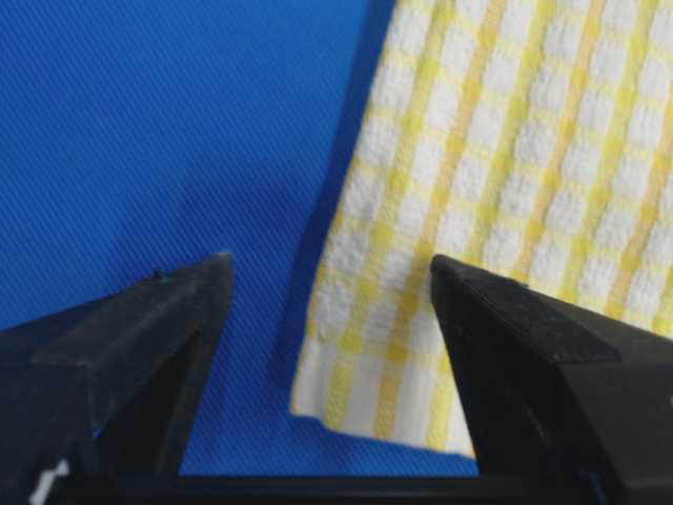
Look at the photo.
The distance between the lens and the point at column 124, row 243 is 15.9 cm.
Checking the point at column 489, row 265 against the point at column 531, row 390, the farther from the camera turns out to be the point at column 489, row 265.
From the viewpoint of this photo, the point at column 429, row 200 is 16.3 cm away.
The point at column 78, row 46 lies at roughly 15.7 cm from the camera.
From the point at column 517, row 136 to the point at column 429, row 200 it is 2.8 cm.
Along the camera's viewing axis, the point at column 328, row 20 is 16.3 cm out.
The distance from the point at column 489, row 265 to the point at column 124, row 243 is 8.9 cm.
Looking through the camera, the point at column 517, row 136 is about 16.6 cm away.
